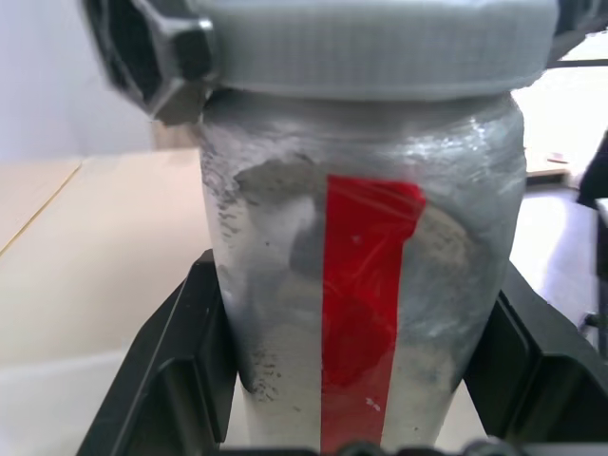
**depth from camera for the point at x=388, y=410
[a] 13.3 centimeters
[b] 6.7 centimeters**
[b] 6.7 centimeters

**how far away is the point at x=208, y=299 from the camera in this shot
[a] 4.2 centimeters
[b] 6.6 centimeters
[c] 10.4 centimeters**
[b] 6.6 centimeters

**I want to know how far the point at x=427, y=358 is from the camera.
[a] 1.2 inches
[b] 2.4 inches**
[b] 2.4 inches

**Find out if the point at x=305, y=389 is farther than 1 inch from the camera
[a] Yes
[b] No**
[a] Yes

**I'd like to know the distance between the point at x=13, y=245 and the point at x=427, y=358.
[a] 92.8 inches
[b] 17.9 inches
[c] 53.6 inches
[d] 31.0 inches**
[b] 17.9 inches

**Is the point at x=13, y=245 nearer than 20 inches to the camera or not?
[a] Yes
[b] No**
[a] Yes

